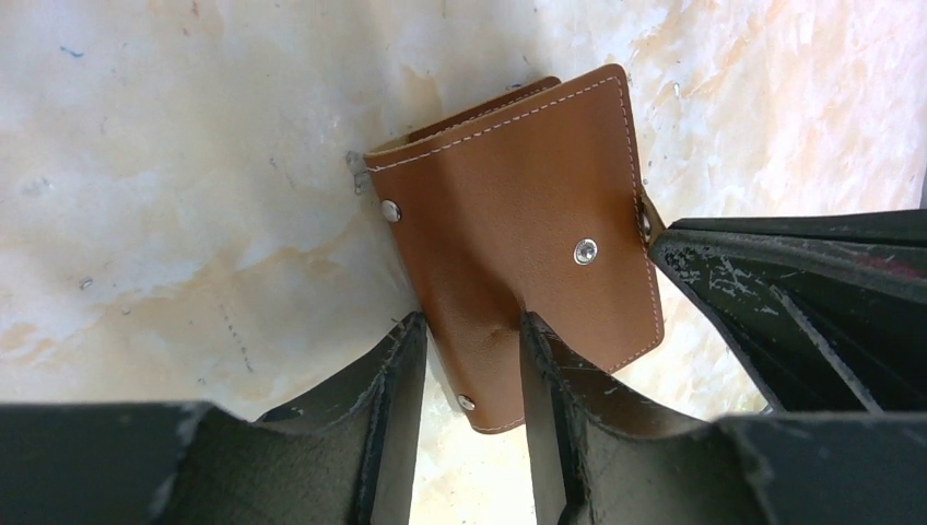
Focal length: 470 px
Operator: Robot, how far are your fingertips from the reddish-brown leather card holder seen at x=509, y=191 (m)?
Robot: about 0.044 m
